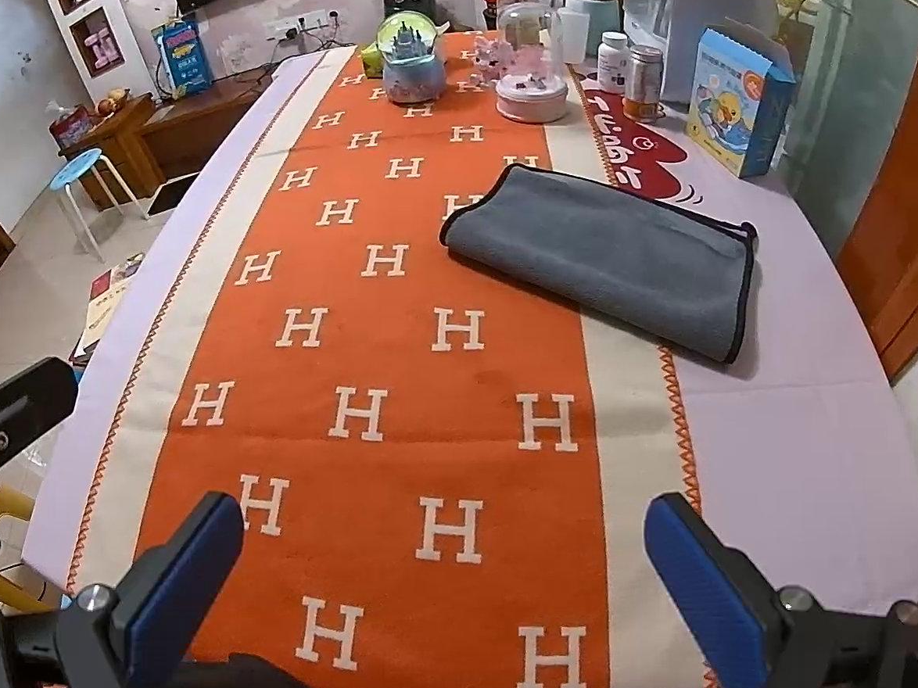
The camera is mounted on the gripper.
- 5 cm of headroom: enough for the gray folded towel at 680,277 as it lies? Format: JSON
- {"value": true}
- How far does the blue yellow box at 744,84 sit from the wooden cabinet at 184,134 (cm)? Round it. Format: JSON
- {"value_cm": 248}
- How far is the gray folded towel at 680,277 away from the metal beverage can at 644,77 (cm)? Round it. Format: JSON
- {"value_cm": 36}
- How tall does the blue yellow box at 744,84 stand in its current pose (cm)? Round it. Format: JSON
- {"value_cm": 18}
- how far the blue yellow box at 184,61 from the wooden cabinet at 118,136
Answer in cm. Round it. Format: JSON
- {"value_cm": 54}
